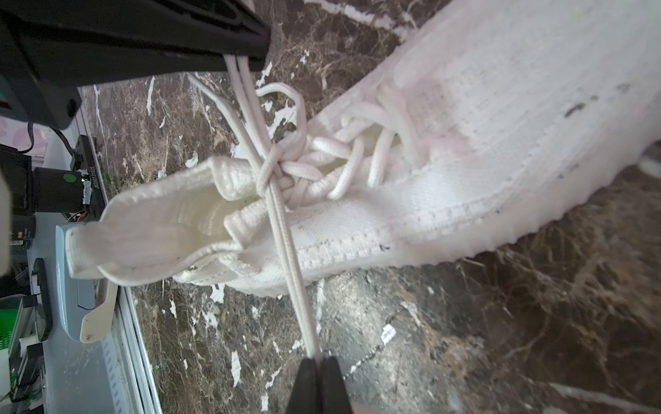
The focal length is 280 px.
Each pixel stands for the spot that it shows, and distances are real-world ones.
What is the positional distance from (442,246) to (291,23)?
0.588ft

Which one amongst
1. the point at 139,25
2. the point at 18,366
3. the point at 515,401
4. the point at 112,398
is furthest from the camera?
the point at 18,366

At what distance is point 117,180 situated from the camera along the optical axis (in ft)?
1.26

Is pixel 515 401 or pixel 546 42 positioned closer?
pixel 546 42

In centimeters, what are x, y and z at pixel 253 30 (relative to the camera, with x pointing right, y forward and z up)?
(-3.2, 11.4, 6.8)

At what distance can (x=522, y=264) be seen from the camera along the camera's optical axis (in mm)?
121

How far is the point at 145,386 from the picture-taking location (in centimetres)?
31.7

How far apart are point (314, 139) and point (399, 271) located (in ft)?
0.27

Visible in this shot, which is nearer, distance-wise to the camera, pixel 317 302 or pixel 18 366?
pixel 317 302

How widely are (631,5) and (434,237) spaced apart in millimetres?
86

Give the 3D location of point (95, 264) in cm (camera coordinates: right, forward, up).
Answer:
(-9.3, 10.3, -2.1)

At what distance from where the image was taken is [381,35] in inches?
6.39

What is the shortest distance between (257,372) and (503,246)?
18.9 centimetres

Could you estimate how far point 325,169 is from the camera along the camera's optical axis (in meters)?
0.11

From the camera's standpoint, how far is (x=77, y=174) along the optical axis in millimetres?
418

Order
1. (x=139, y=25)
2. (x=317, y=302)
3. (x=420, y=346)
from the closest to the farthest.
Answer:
1. (x=139, y=25)
2. (x=420, y=346)
3. (x=317, y=302)

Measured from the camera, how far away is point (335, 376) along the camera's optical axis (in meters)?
0.08

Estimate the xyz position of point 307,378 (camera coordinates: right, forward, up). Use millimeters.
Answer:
(-7, 80, -48)

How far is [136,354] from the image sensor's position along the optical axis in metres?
0.33

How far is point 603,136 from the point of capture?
92 mm

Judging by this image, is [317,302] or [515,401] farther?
[317,302]

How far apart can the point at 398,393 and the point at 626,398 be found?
0.292 feet

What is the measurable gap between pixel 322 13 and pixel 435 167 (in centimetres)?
13.9
